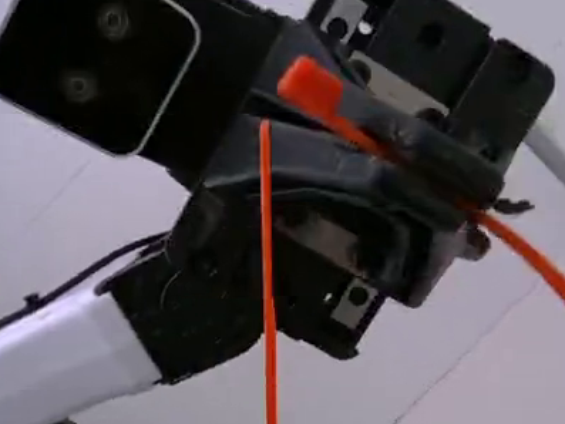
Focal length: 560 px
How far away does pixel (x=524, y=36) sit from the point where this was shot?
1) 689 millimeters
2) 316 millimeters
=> 1
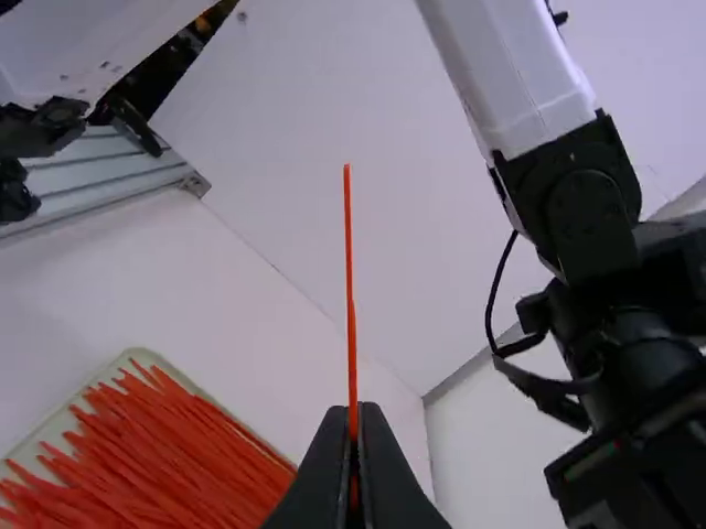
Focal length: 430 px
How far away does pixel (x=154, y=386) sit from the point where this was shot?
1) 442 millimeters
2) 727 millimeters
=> 1
